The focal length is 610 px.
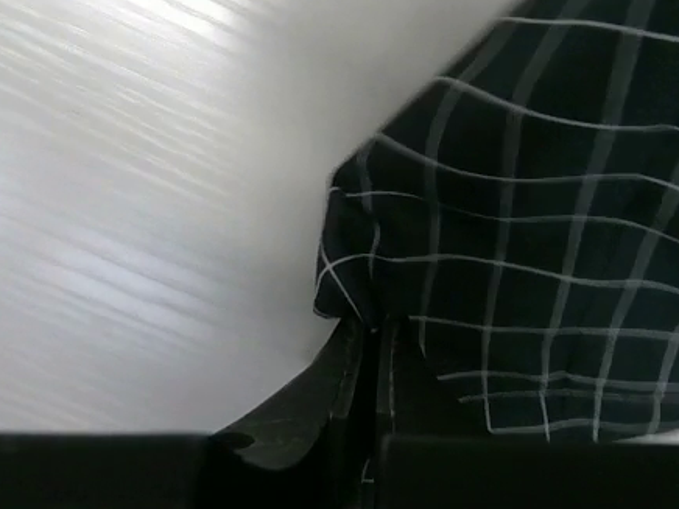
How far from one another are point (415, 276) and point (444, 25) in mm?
58

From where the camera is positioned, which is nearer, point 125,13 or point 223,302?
point 125,13

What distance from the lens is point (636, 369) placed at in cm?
15.9

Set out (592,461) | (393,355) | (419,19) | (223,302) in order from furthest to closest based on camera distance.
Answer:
(223,302)
(419,19)
(393,355)
(592,461)

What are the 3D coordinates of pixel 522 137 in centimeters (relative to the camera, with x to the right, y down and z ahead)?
(4.0, -2.5, 12.9)

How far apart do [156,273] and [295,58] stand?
60 millimetres

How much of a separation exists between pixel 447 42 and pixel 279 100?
40mm

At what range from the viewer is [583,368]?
16.1 cm

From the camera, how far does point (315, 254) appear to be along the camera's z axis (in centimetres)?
14.9

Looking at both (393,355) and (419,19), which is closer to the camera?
(393,355)

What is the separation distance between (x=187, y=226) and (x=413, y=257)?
0.05 m

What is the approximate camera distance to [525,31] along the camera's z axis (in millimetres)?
125

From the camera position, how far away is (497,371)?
0.532 feet

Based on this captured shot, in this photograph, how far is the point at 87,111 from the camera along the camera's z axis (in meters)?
0.14

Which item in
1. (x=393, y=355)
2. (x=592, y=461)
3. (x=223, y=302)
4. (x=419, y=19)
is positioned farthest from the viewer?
(x=223, y=302)

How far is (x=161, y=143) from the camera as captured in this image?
0.455 feet

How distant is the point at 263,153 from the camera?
141 millimetres

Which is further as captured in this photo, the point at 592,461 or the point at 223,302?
the point at 223,302

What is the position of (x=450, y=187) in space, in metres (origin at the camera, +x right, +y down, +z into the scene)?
(0.025, -0.015, 0.137)

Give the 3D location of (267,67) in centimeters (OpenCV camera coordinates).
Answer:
(-1.5, -4.1, 13.4)

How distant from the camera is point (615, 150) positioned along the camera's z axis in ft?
0.42

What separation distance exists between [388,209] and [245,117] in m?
0.04
